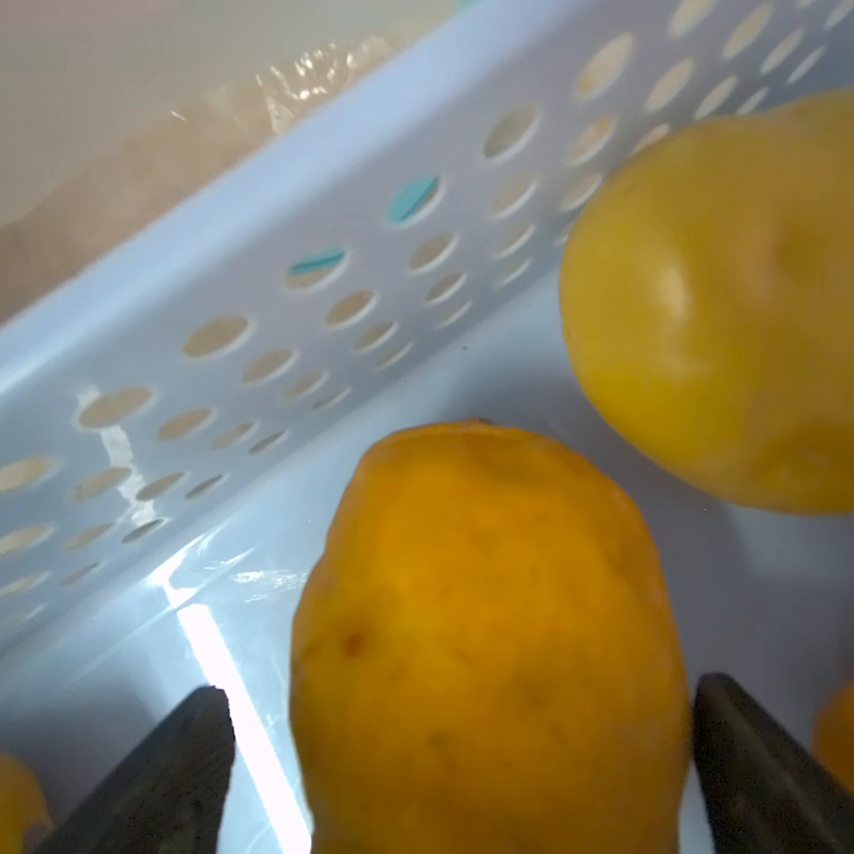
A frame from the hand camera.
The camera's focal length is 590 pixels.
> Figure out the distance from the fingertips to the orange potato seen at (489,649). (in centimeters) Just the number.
2.9
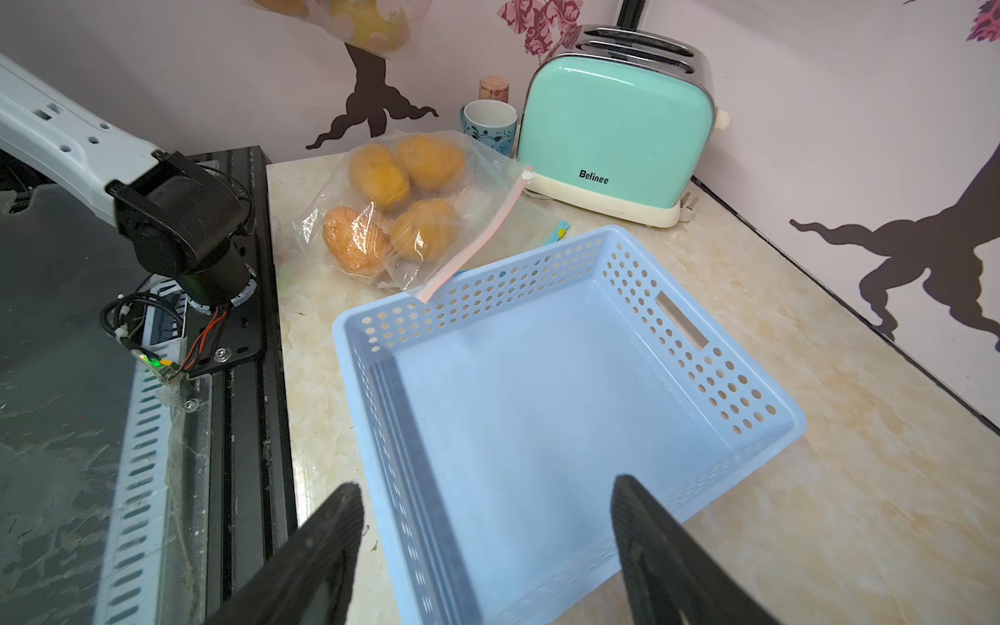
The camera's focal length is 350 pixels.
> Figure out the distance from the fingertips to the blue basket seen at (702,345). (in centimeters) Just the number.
35.5
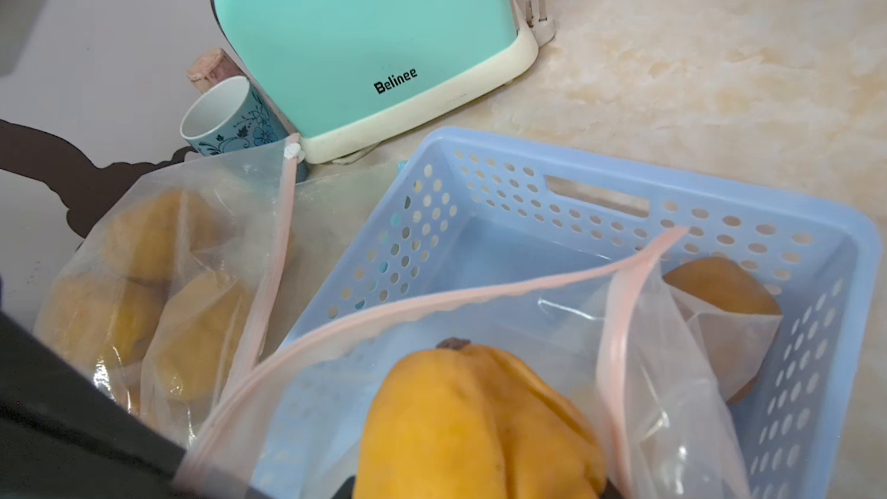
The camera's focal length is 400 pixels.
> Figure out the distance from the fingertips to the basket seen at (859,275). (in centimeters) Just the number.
17.6
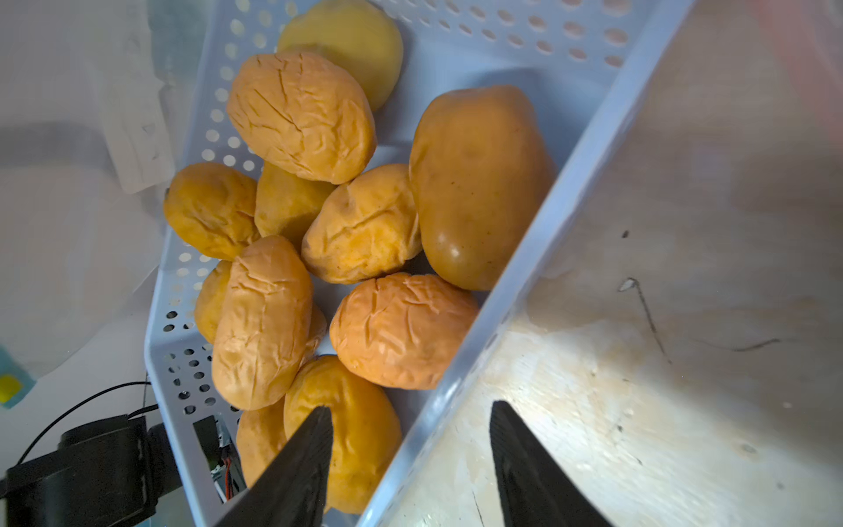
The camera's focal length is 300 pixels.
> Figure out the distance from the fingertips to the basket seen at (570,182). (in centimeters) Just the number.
8.0
